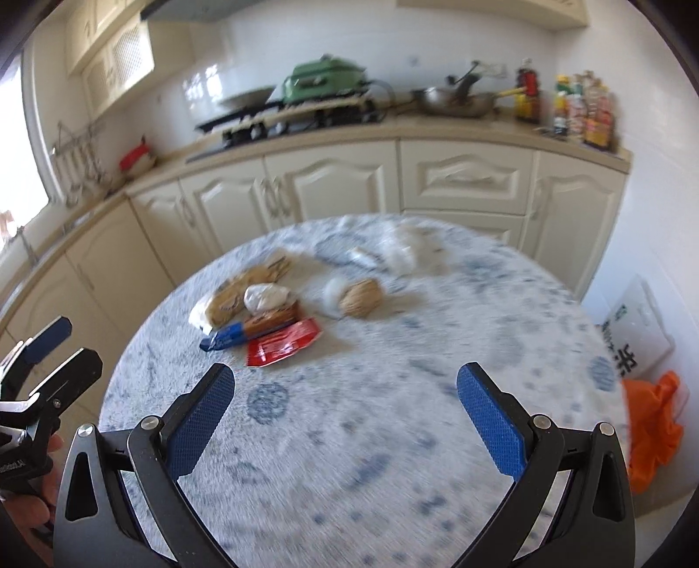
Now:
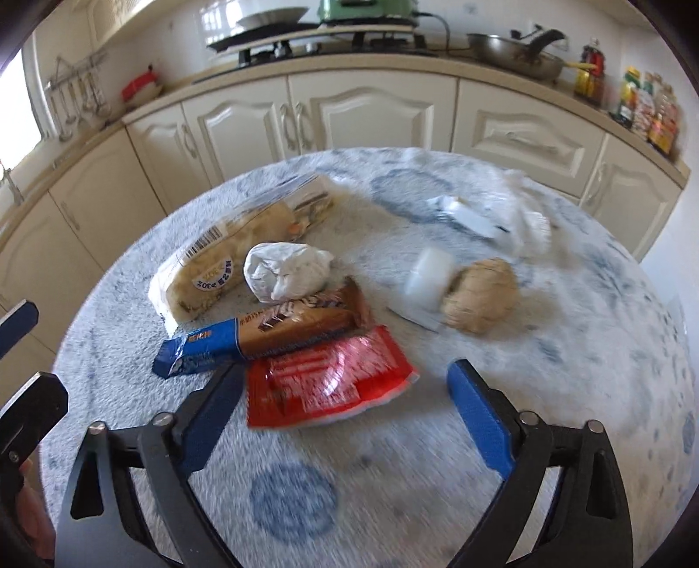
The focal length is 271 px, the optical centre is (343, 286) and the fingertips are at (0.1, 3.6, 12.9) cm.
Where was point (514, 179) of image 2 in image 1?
[409, 225]
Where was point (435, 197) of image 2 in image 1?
[350, 249]
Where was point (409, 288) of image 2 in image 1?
[325, 300]
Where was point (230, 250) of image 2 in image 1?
[236, 291]
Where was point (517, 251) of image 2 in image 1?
[398, 272]
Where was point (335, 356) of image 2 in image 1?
[287, 332]
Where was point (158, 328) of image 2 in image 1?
[197, 335]
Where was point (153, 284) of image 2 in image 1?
[192, 313]
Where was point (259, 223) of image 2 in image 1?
[250, 276]
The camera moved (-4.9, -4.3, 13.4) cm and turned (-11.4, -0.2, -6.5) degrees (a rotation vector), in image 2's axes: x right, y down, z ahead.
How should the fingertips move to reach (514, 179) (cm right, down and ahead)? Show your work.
Same point in image 1: (409, 225)
Lens distortion: too large to triangulate
Depth by eye ≈ 17.9 cm
Right of the camera ≈ 14.3 cm
Down from the camera ≈ -8.9 cm
From the fingertips = (right, down, depth) − fingertips = (14.3, -8.9, 17.9) − (0.1, 3.6, 12.9) = (14.2, -12.5, 5.0) cm
If I closed now, would that point be between the fingertips? no
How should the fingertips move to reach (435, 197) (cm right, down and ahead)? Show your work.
Same point in image 1: (350, 249)
Lens distortion: too large to triangulate
Depth by eye ≈ 19.4 cm
Right of the camera ≈ 7.1 cm
Down from the camera ≈ -6.9 cm
From the fingertips = (right, down, depth) − fingertips = (7.1, -6.9, 19.4) − (0.1, 3.6, 12.9) = (7.0, -10.5, 6.5) cm
If I closed now, would that point be between the fingertips? no
